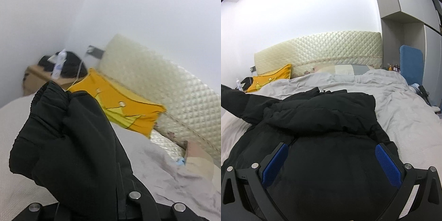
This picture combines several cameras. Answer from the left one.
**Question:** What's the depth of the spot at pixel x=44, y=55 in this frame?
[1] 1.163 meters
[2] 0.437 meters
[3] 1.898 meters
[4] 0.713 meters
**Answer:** [1] 1.163 meters

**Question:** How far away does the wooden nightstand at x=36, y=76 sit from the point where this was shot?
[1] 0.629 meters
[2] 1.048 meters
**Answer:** [2] 1.048 meters

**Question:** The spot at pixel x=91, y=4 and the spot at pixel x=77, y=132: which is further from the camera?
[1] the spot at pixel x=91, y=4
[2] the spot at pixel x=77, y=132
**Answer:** [1] the spot at pixel x=91, y=4

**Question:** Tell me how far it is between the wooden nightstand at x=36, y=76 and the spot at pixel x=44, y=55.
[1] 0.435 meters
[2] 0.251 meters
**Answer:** [2] 0.251 meters

